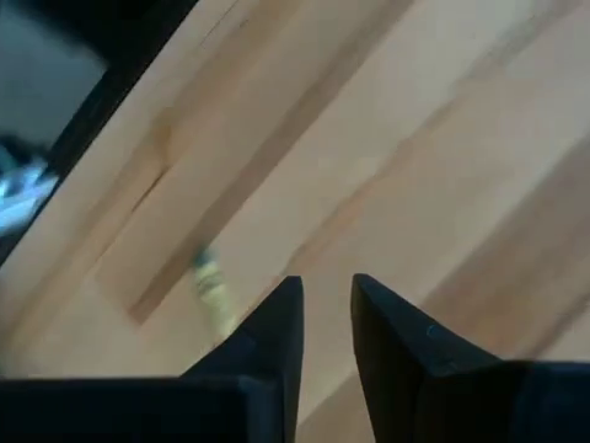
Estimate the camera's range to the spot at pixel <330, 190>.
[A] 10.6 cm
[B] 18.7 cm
[B]
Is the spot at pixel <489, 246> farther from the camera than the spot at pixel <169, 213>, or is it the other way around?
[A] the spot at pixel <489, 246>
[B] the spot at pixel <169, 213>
[B]
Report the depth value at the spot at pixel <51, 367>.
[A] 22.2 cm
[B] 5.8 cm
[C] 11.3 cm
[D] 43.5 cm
[A]
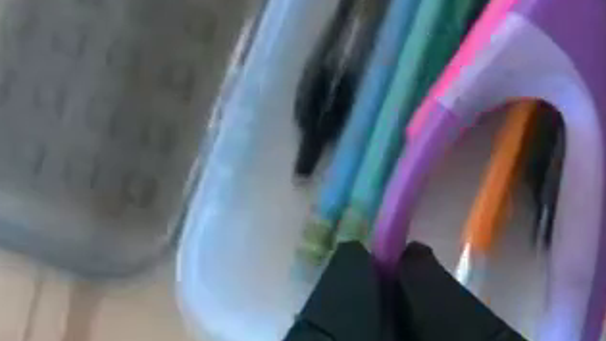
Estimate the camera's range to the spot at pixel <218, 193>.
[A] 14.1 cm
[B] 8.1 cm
[A]
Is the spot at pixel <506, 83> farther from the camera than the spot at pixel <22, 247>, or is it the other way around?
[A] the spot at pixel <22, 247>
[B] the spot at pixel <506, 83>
[A]
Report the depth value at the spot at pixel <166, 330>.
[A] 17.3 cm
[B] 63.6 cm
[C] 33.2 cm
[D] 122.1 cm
[A]
